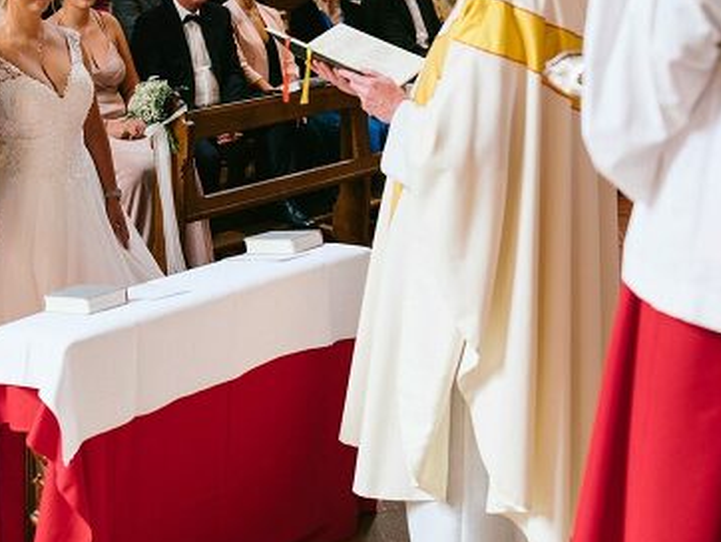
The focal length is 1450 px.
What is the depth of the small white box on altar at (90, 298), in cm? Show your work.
Opposite edges: (44, 299), (127, 299)
Actual size ~ 18.9 cm
Apparent size = 127 - 44 = 83 px
Distance from the camera = focal length * actual size / apparent size = 1450 * 18.9 / 83 = 330.2 cm
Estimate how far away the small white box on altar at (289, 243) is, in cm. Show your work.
Opposite edges: (245, 246), (324, 243)
Actual size ~ 20.5 cm
Apparent size = sqrt((324 - 245)**2 + (246 - 243)**2) = 79 px
Distance from the camera = focal length * actual size / apparent size = 1450 * 20.5 / 79 = 376.3 cm
